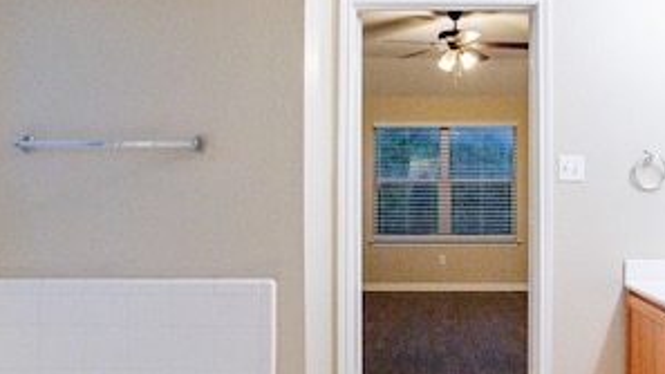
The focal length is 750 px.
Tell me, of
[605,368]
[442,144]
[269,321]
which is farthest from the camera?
[442,144]

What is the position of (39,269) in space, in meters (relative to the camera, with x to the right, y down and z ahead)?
(-0.99, 0.29, 2.71)

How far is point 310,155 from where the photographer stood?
2.67 m

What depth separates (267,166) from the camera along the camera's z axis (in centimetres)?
259

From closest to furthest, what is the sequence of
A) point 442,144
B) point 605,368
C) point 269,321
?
1. point 269,321
2. point 605,368
3. point 442,144

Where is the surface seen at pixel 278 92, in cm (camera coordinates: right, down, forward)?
(-17, -31, 259)

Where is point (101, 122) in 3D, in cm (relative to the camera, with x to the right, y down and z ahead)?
(-77, -22, 267)

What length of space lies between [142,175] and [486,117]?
622cm

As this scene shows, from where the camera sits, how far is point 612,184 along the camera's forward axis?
3.15 m

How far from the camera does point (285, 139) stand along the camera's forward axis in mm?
2582

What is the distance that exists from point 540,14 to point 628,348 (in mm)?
1484

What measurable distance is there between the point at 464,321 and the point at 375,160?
8.18 feet

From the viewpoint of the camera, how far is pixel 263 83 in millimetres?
2591

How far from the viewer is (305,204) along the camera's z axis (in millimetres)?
2606

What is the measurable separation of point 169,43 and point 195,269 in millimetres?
767

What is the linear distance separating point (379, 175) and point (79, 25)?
614 centimetres

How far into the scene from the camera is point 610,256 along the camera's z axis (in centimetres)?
314

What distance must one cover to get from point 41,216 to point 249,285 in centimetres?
75

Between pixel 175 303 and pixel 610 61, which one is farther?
pixel 610 61

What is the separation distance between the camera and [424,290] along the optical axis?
339 inches

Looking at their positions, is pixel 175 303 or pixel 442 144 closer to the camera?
pixel 175 303

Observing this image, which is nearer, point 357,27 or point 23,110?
point 23,110

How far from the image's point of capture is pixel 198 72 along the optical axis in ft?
8.61
